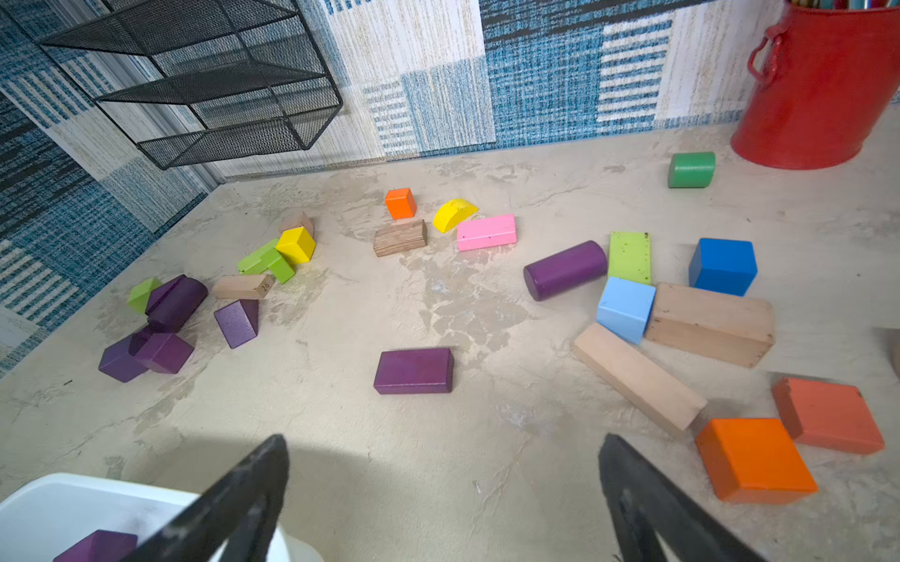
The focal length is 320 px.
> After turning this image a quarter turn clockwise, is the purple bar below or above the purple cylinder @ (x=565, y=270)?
above
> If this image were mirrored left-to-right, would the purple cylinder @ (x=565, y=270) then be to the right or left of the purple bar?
left
